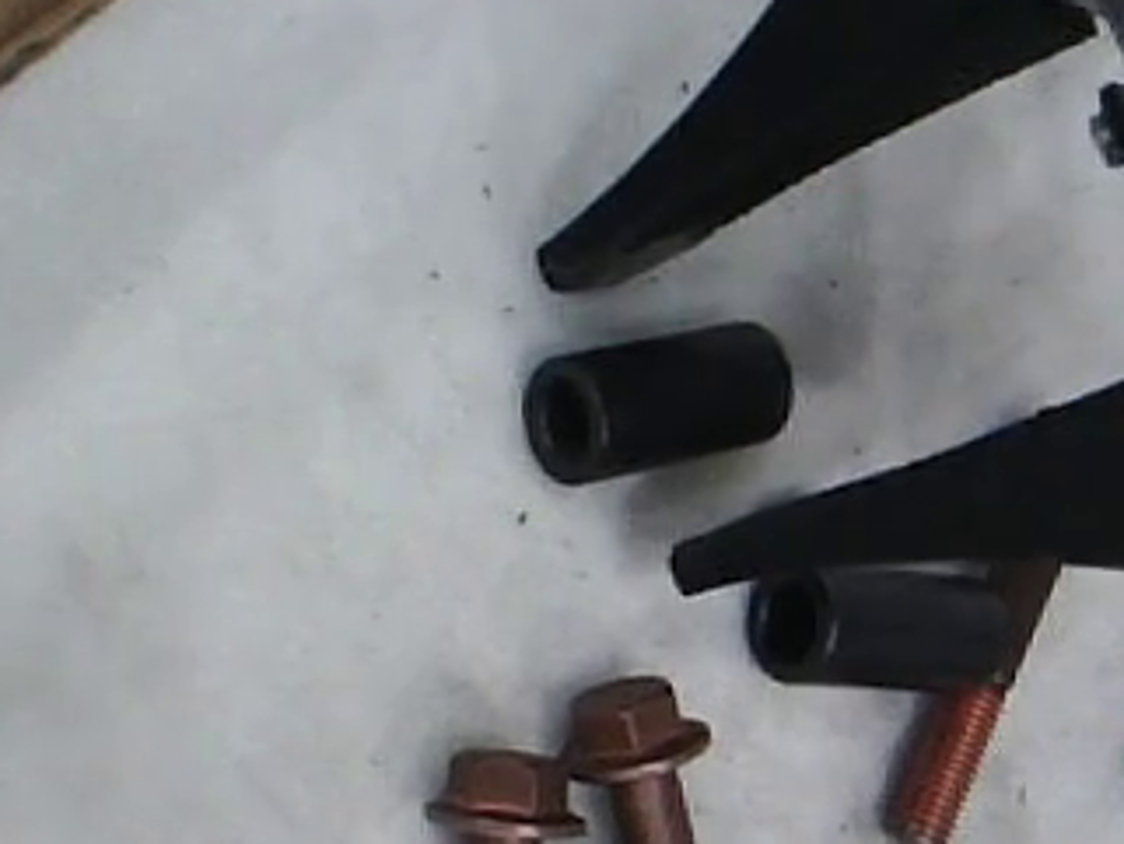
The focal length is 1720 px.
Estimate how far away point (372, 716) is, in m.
0.217
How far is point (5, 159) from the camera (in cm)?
20.0
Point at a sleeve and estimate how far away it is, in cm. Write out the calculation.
Position in the image: (656, 404)
Edge pixels: (528, 430), (791, 371)
Apparent size = sqrt((791 - 528)^2 + (430 - 371)^2) = 270 px
Physical size ≈ 3.8 cm
Distance = focal length * physical size / apparent size = 1720 * 3.8 / 270 = 24.2 cm
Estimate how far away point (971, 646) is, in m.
0.246
